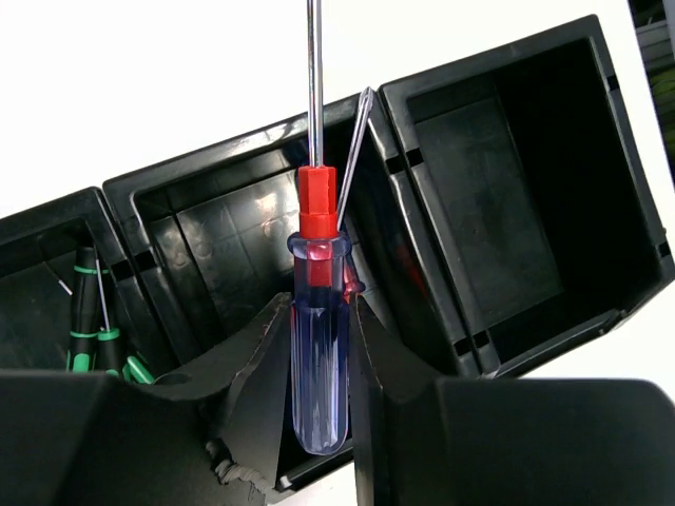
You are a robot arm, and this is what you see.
Input: What is the true 3D distance from pixel column 344, row 291 to pixel column 473, row 328 (mm)? Digits only.
Output: 79
Input: Less than 90 millimeters from the camera: is that where pixel column 473, row 328 is?
Output: No
Input: Who's closer to the camera, pixel column 637, row 487 or pixel column 344, row 291?
Output: pixel column 637, row 487
